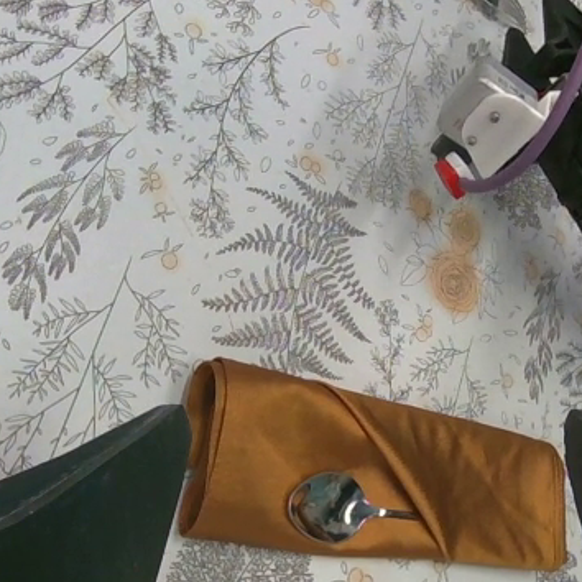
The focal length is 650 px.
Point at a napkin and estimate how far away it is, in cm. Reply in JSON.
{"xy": [482, 485], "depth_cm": 39.2}
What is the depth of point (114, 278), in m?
0.31
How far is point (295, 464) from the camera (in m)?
0.32
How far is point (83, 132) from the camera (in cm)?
31.3
